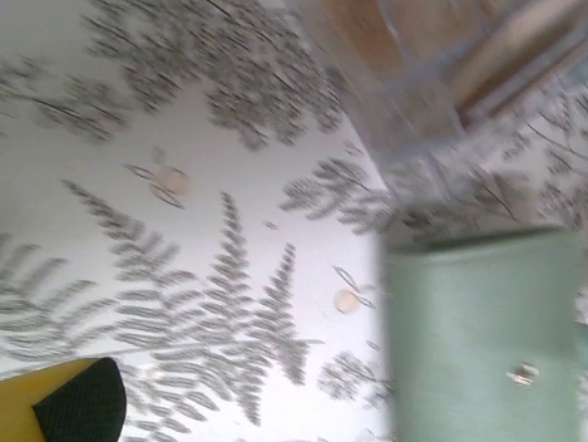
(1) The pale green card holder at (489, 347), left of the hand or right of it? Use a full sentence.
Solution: Horizontally, the pale green card holder at (489, 347) is offset from the gripper to the right.
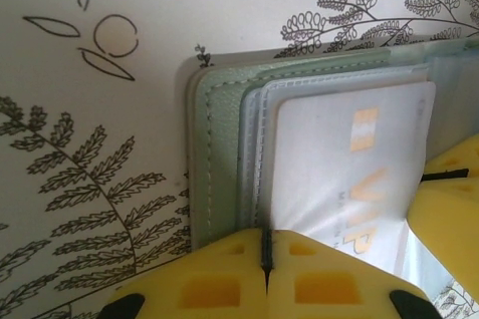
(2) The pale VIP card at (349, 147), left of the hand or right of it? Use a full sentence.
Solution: Horizontally, the pale VIP card at (349, 147) is offset from the gripper to the right.
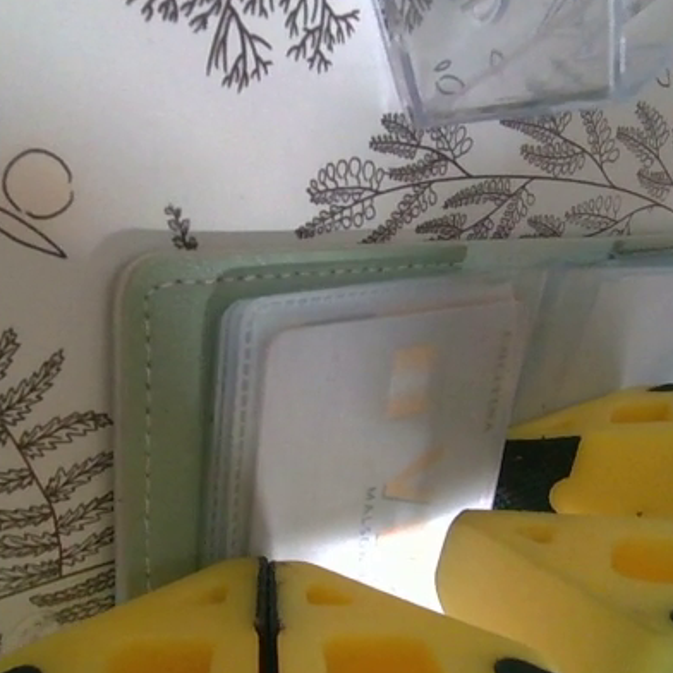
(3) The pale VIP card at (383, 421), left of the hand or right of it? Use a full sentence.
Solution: Horizontally, the pale VIP card at (383, 421) is offset from the gripper to the right.
